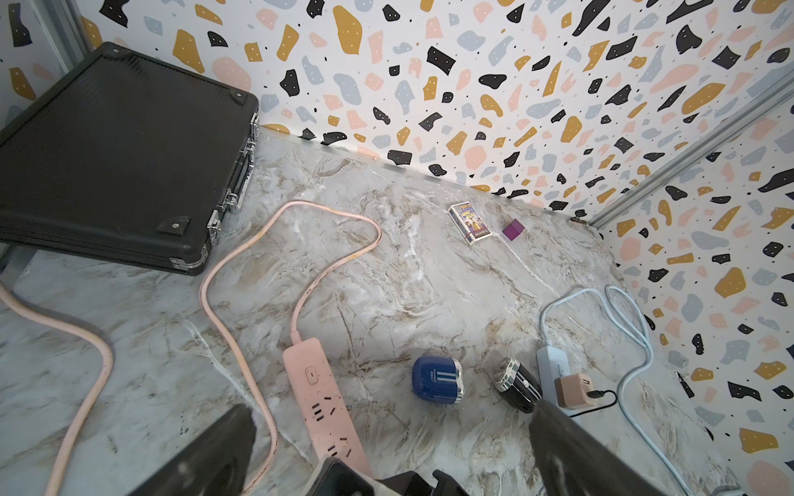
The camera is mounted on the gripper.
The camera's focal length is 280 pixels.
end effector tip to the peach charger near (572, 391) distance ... 43 centimeters.
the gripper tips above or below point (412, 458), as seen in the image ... Above.
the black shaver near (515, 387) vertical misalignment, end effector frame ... Down: 25 centimeters.
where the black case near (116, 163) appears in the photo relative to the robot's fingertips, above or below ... Above.
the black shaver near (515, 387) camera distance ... 41 centimeters.
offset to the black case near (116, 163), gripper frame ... Left: 31 centimeters / up: 4 centimeters / forward: 26 centimeters.
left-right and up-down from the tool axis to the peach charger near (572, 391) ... Right: 27 centimeters / down: 26 centimeters.
